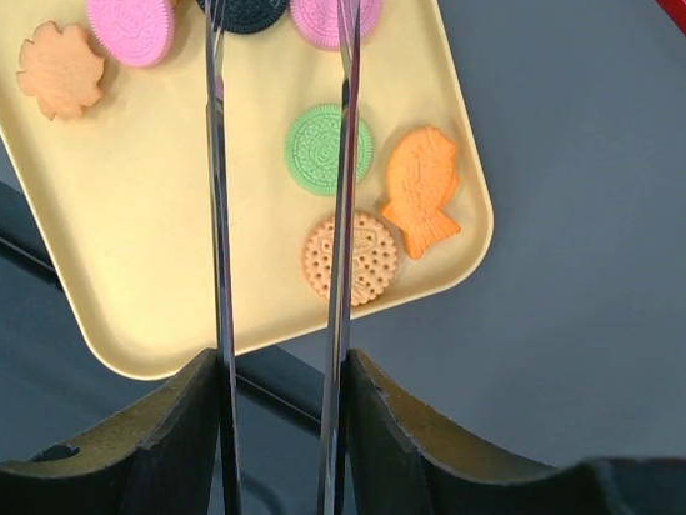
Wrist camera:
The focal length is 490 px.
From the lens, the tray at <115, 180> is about 10.1 inches away.
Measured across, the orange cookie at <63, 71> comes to 1.5 inches.
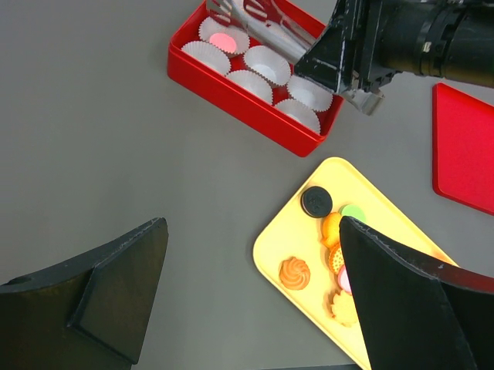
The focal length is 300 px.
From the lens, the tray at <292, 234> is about 16.2 inches away.
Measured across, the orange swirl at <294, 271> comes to 1.6 inches.
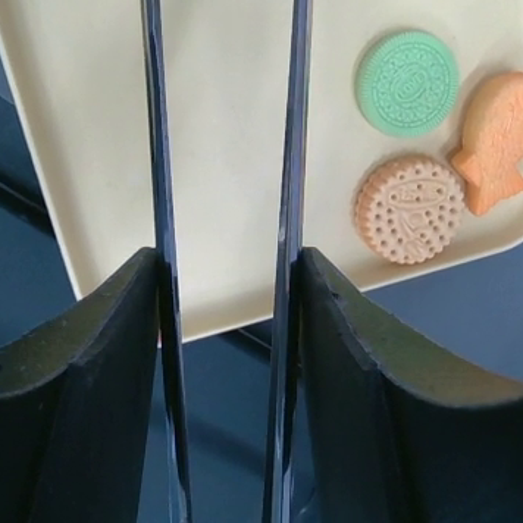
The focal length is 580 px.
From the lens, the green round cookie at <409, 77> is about 9.4 inches away.
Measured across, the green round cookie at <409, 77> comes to 1.7 inches.
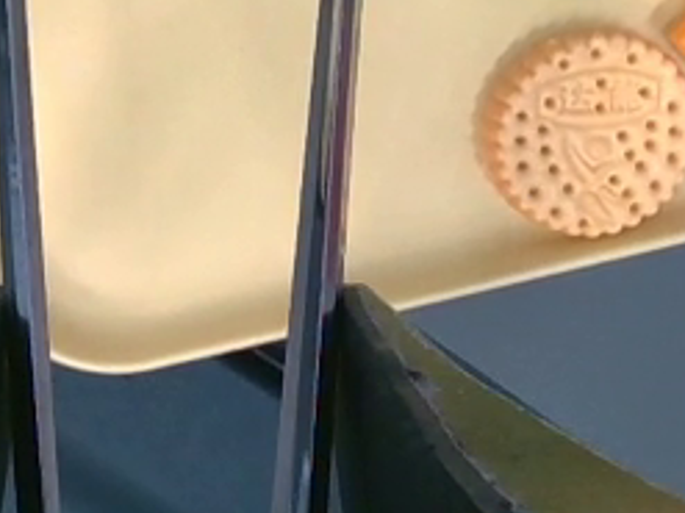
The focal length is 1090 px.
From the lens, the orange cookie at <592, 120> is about 9.7 inches away.
